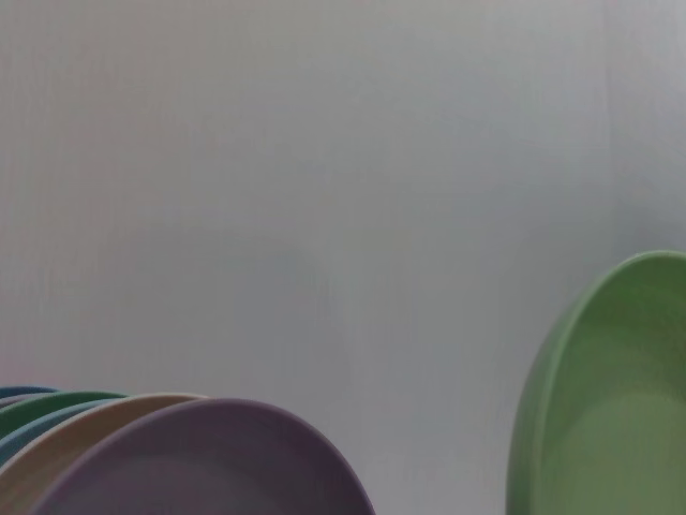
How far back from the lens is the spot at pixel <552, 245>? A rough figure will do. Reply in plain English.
The z-distance from the camera to the spot at pixel <552, 245> is 636 mm.
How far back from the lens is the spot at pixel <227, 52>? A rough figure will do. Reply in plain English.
The z-distance from the camera to the spot at pixel <227, 52> is 463 mm.
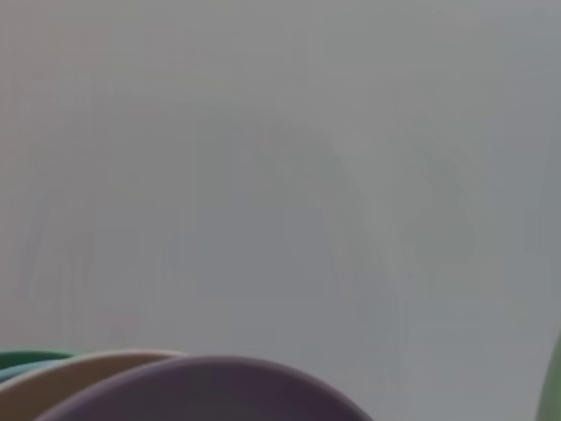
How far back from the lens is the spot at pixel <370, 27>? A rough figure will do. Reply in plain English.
The z-distance from the camera to the spot at pixel <370, 27> is 469 mm.
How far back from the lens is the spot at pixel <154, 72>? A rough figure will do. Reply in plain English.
The z-distance from the camera to the spot at pixel <154, 72> is 410 mm.
